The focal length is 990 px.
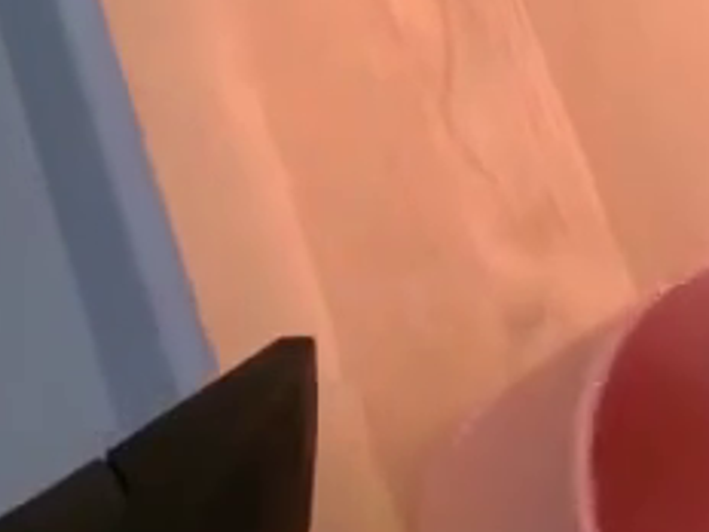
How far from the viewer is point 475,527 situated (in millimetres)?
206

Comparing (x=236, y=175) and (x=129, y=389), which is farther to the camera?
(x=236, y=175)

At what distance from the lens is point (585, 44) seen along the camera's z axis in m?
0.307

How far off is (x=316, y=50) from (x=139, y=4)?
49 mm

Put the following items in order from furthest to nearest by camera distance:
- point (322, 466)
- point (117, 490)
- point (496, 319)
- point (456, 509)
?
point (496, 319), point (322, 466), point (456, 509), point (117, 490)

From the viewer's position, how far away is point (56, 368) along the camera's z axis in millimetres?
230

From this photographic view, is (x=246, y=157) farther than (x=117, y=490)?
Yes

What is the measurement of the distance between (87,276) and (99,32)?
0.057 metres

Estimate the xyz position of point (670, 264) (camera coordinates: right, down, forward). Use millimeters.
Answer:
(97, -1, 296)

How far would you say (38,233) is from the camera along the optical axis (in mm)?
237

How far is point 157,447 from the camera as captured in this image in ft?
0.255

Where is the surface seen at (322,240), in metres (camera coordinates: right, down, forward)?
(-0.008, -0.007, 0.262)

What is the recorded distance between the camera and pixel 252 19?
0.892 feet

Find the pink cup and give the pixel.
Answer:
[664,499]

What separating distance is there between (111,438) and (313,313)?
0.191 ft

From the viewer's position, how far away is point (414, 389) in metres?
0.259

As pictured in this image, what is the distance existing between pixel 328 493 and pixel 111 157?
0.096 m

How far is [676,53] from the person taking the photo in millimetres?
319
